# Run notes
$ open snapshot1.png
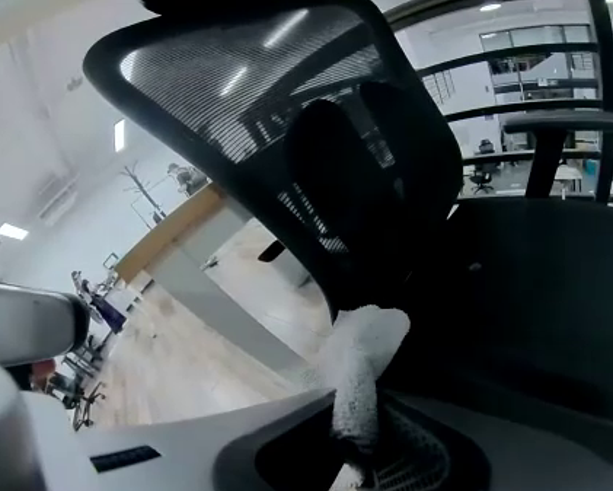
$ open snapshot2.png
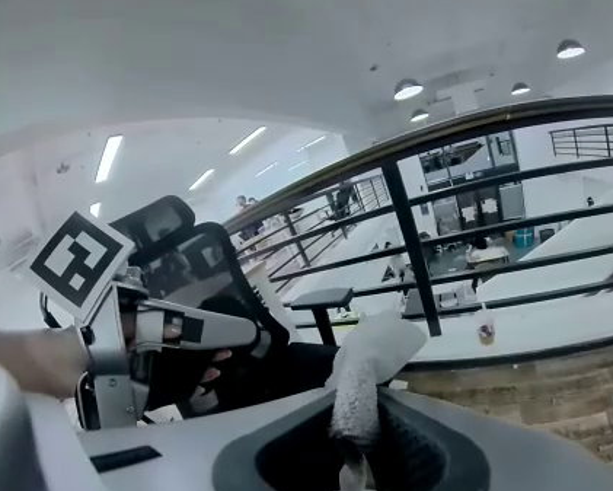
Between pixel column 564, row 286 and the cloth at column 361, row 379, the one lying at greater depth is pixel column 564, row 286.
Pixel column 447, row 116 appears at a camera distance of four hundred thirty-eight centimetres.
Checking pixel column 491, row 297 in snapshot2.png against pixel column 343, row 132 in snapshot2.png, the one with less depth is pixel column 491, row 297 in snapshot2.png.
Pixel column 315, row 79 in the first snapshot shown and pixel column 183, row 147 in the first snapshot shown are nineteen centimetres apart.
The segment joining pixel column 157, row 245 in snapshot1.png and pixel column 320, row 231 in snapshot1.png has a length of nineteen centimetres.
